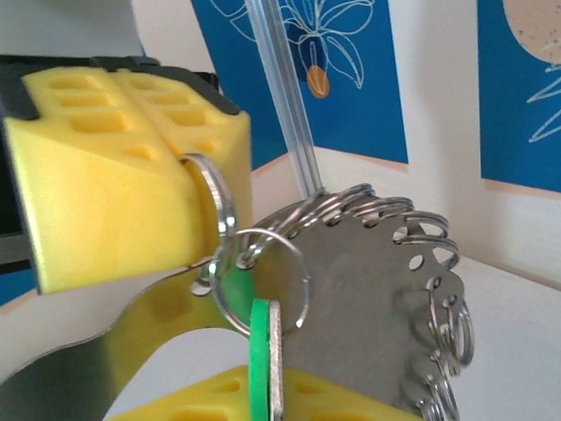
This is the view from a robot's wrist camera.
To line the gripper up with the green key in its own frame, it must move 3cm up.
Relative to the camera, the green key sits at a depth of 6cm.
